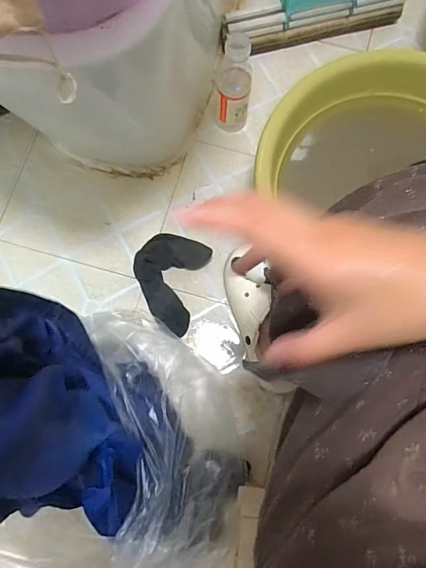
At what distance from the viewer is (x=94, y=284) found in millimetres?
761

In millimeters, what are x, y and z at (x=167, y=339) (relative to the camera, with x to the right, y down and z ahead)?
(-76, 93, 688)

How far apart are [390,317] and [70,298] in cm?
64.1

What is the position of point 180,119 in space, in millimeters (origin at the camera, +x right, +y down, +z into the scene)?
(-61, -309, 768)

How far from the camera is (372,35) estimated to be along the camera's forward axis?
0.906 metres

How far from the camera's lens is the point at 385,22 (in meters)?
0.870

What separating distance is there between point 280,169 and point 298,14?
1.155 ft

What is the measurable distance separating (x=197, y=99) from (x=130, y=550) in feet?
2.485

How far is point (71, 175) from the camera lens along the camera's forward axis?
803 millimetres

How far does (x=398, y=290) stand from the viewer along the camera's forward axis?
21.4 cm

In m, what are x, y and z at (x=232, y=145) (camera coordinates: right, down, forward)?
(0.040, -0.280, 0.826)

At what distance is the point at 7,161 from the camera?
800 millimetres

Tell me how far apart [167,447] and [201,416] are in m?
0.110

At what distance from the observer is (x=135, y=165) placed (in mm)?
793

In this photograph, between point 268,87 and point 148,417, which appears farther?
point 268,87

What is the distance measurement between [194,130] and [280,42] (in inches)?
10.39

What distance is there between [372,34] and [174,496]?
99.0 cm

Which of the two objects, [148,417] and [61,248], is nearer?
[148,417]

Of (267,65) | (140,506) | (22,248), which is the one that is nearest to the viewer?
(140,506)

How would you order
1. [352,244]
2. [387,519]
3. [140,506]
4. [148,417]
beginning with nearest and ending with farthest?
[352,244]
[387,519]
[140,506]
[148,417]

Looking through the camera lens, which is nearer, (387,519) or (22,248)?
(387,519)

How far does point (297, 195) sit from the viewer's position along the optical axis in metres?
1.177

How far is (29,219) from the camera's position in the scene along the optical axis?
787 millimetres
